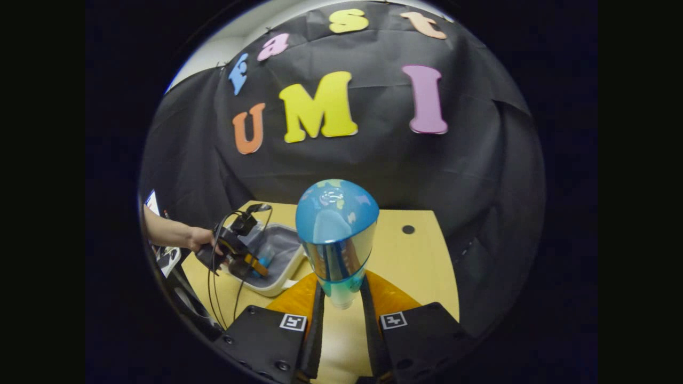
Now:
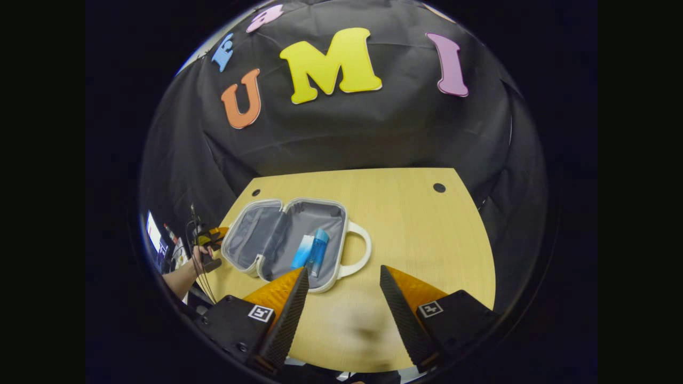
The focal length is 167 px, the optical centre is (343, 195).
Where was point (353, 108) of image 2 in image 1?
[332, 150]
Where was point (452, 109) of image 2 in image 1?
[428, 148]
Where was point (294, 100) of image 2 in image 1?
[287, 139]
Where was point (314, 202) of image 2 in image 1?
[287, 229]
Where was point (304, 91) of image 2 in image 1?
[295, 132]
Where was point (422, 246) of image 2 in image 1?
hidden
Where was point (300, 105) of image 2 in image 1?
[291, 144]
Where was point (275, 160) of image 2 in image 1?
[268, 189]
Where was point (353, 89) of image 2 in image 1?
[333, 134]
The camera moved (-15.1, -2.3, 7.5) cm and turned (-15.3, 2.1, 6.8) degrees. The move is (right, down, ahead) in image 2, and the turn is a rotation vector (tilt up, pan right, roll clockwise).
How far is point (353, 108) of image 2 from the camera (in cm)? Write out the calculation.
Match in image 1: (332, 150)
Lens distortion: too large to triangulate
Depth by eye ≈ 58.3 cm
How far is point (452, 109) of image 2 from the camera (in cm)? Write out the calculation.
Match in image 1: (428, 148)
Lens distortion: too large to triangulate
Depth by eye ≈ 48.9 cm
